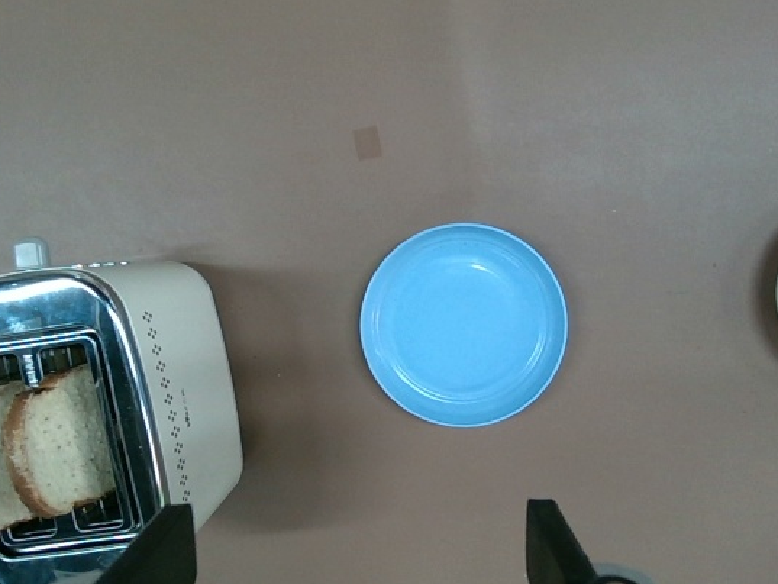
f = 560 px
Which is smaller in the real world: the blue plate located at [464, 306] or the bread slice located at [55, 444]?
Answer:
The bread slice
Taking the bread slice as reference, does the blue plate located at [464, 306] lie to the right or left of it in the picture?
Answer:
Right
Which way, right or left, should the toaster be shifted to be centred horizontally in the image?
Answer:
Right
vertically in the picture, does the toaster go down or up to reach the bread slice?
Answer:
Down
If the robot picked up the blue plate located at [464, 306], which way would it have to carry it in the image to reach the bread slice, down or up?
Answer:
Down
